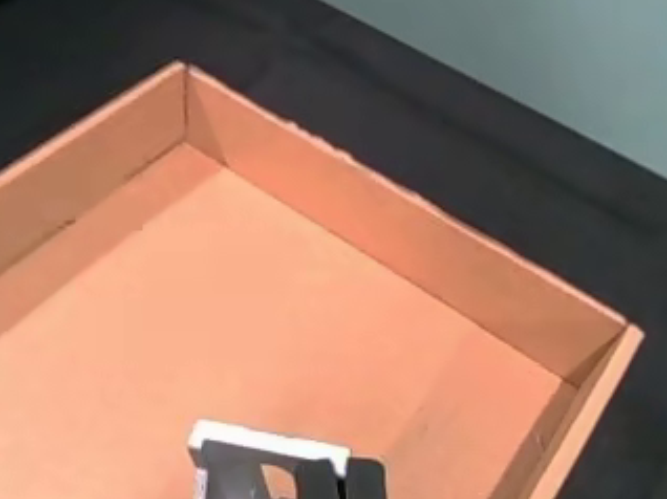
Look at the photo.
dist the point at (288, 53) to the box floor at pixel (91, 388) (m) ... 0.205
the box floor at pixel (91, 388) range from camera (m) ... 0.272
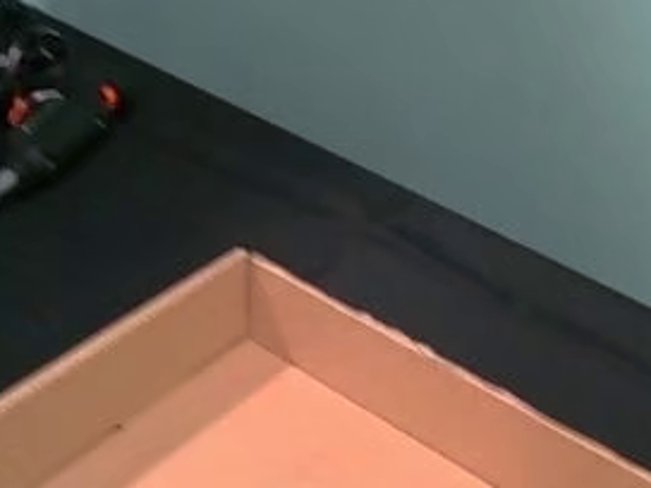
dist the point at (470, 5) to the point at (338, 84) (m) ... 0.162
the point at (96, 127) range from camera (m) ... 0.468
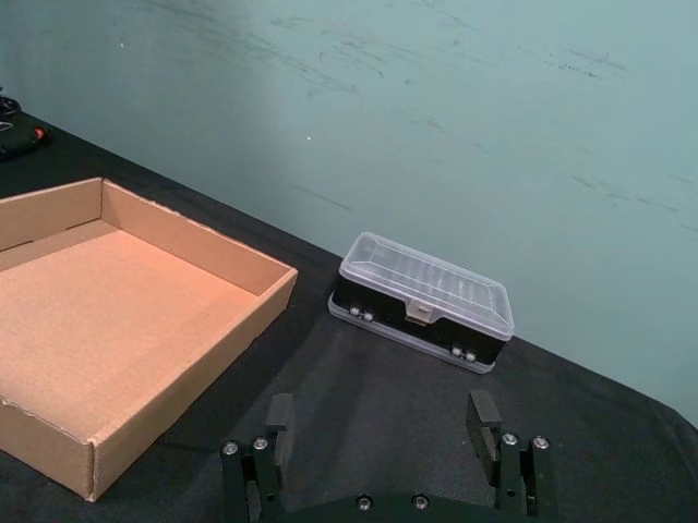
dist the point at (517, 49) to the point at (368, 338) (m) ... 0.459
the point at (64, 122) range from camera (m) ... 0.889
